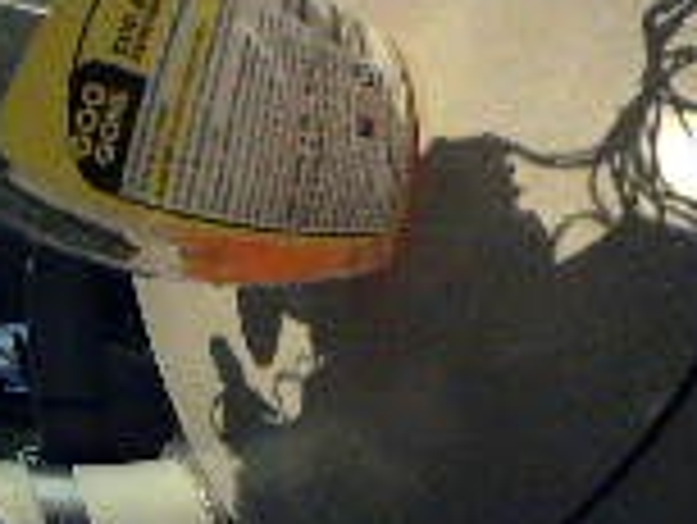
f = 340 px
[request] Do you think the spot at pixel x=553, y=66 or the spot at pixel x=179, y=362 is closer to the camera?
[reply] the spot at pixel x=553, y=66
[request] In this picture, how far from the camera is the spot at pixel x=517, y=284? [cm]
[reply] 8.1 centimeters
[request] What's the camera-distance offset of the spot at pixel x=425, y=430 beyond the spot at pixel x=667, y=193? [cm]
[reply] 4.3 centimeters
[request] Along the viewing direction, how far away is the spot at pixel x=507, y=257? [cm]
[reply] 8.3 centimeters
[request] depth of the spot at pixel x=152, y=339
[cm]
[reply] 26.2 centimeters
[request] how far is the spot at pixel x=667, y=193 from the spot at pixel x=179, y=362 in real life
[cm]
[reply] 25.5 centimeters
